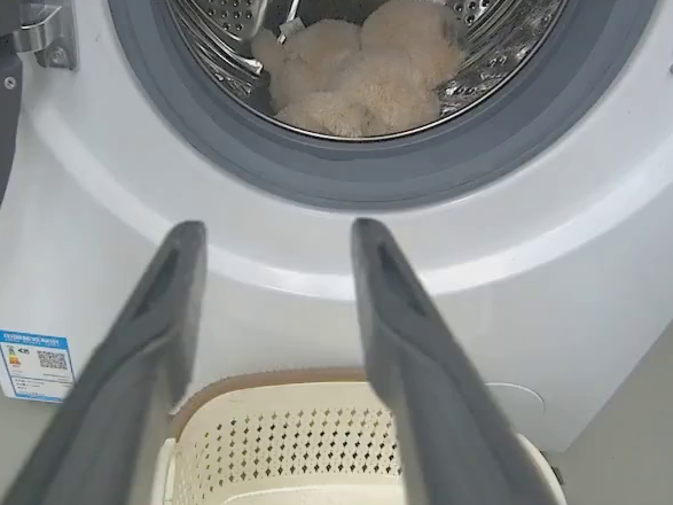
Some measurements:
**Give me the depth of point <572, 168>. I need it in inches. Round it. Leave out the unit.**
16

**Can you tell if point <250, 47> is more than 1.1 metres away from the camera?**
nope

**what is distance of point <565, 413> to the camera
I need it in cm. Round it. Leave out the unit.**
59

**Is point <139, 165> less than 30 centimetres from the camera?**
nope

